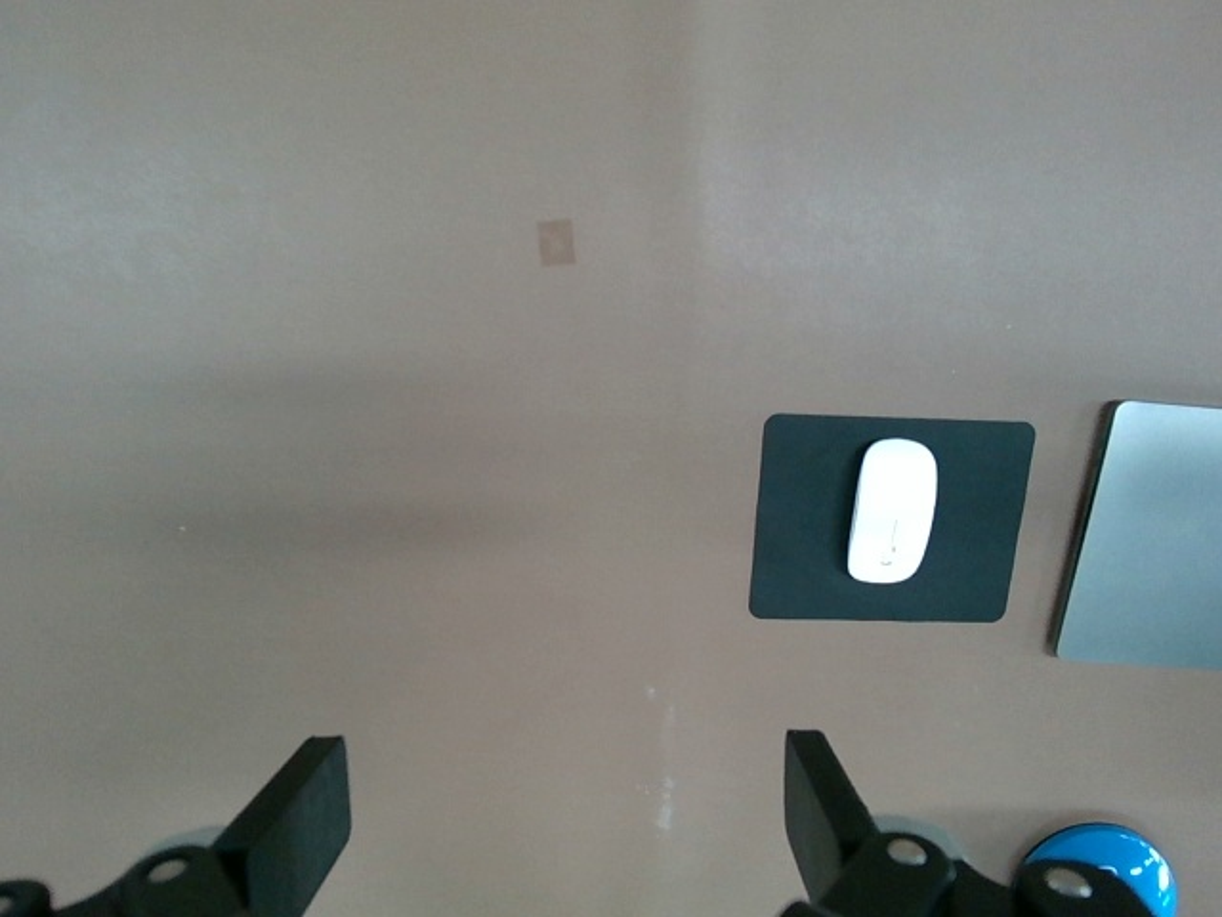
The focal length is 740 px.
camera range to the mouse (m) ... 0.546
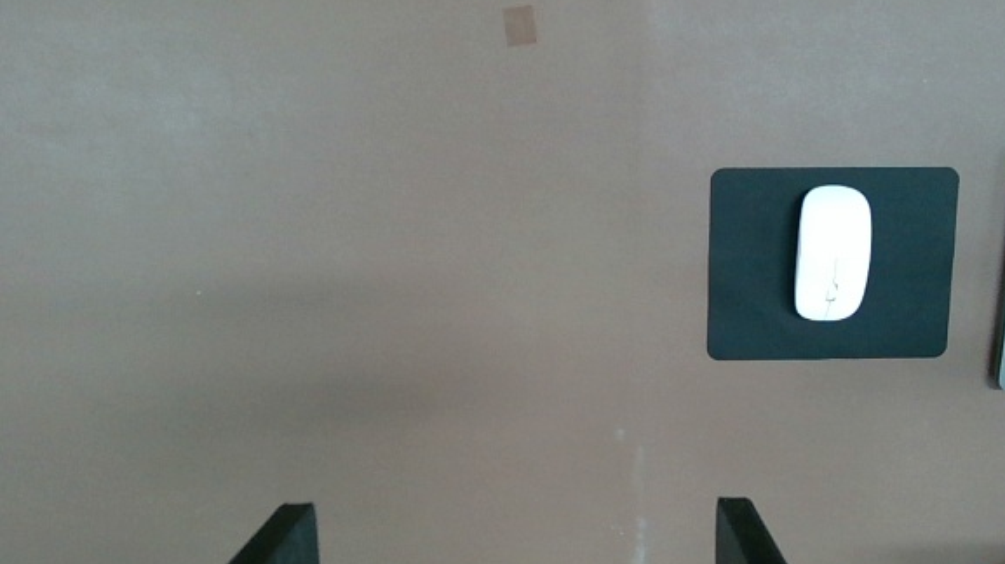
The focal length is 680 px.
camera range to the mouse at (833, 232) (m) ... 0.548
